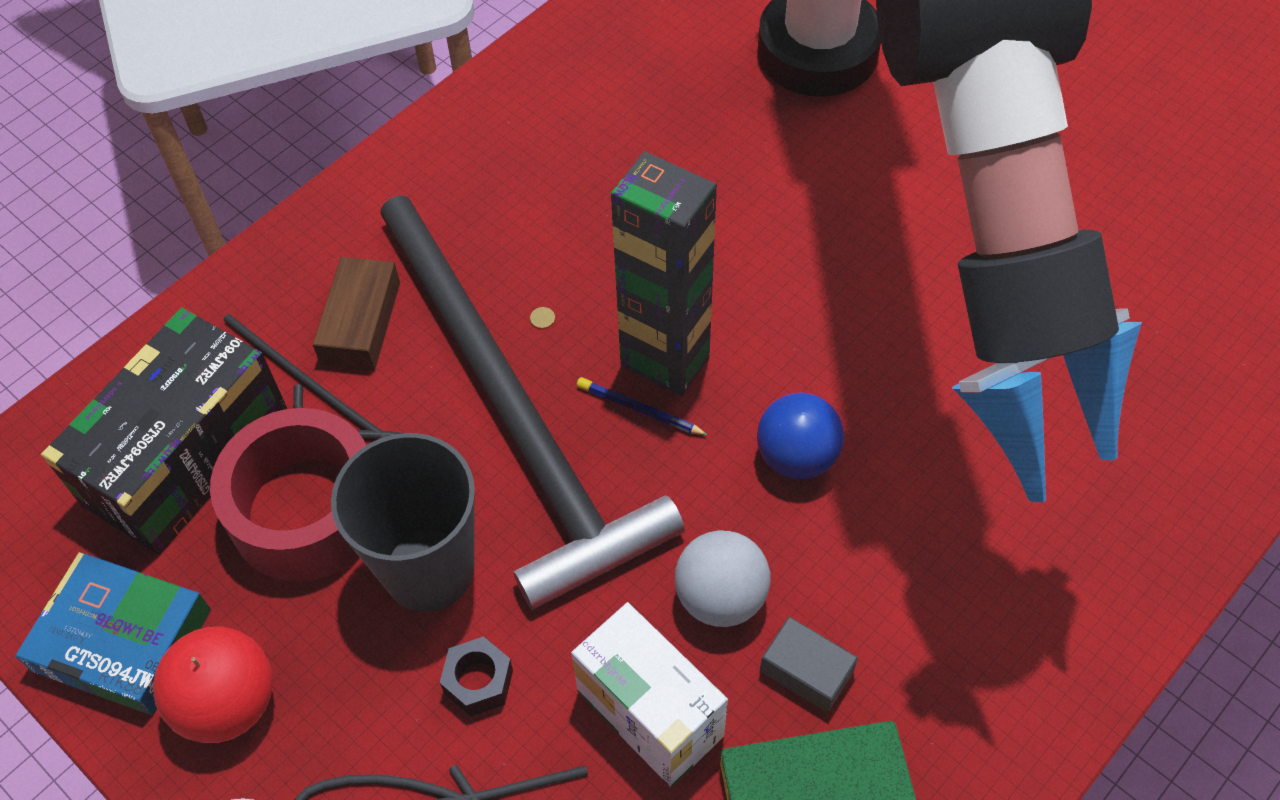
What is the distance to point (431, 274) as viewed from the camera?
3.273ft

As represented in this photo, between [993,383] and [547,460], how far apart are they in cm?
34.2

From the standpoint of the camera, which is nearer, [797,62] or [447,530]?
[447,530]

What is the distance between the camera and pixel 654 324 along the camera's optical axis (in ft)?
2.994

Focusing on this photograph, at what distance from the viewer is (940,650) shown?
0.869 m

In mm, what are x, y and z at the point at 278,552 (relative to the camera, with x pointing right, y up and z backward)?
(-224, -94, -865)

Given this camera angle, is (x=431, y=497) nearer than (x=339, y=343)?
Yes

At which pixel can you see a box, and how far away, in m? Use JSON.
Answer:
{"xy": [163, 429], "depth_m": 0.879}

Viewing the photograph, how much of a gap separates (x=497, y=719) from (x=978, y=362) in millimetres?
412

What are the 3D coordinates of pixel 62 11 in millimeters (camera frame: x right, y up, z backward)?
(-986, 663, -2387)

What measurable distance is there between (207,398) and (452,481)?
17.2cm

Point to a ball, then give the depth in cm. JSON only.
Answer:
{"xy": [800, 435], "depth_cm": 89.0}

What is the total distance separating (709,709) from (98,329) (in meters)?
1.532

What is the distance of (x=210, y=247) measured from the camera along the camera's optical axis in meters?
1.898

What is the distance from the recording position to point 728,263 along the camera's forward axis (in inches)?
40.49

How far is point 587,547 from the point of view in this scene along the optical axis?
34.70 inches

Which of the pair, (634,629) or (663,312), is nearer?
(634,629)

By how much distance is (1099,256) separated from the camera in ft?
2.199

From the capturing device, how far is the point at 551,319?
1003 mm
